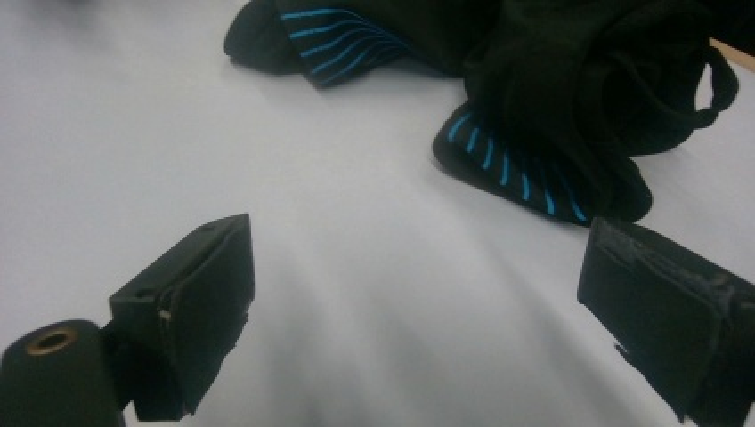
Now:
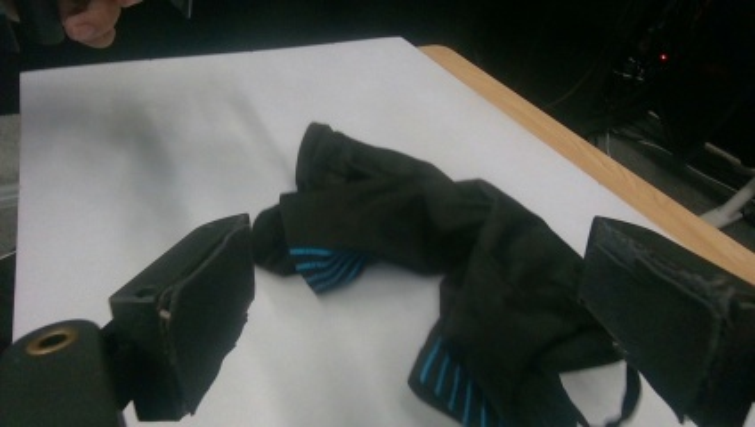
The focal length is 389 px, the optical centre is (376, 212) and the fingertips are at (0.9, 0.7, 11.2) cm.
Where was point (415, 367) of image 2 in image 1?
[440, 133]
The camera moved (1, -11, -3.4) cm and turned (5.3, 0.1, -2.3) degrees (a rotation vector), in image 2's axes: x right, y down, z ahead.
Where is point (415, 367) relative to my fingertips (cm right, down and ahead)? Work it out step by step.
Match in image 1: (440, 133)
Lens distortion: small
With the camera's turn undone = (440, 133) rotated by (-5.3, -0.1, 2.3) degrees = (441, 172)
Parallax in y = 172 - 367 = -195 px
Pixels from centre = 172 - 212 = -40 px
Depth = (focal length · move down - pixels from centre · move ahead) / parallax = (389 · (-11) - (-40) · (-3.4)) / (-195) = (-4279 - 136) / (-195) = -4415 / (-195) = 22.6 cm
Right of the camera = (x - centre x) · depth / focal length = (415 - 376) · 22.6 / 389 = 2.3 cm
Down from the camera = (y - centre y) · depth / focal length = (367 - 212) · 22.6 / 389 = 9.0 cm
From the fingertips = (right, down, depth) - fingertips = (2.3, 9.0, 22.6) - (0.9, 0.7, 11.2) = (1.4, 8.3, 11.4) cm
Between the fingers? no
